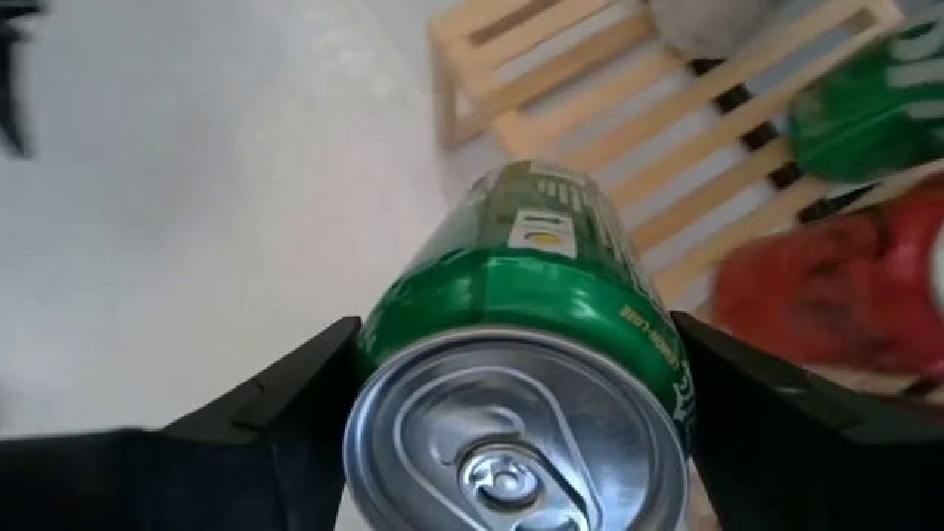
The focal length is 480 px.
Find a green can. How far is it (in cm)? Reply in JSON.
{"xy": [519, 342], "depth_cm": 7.2}
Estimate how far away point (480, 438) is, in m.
0.077
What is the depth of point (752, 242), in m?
0.252
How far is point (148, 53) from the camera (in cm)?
44.9
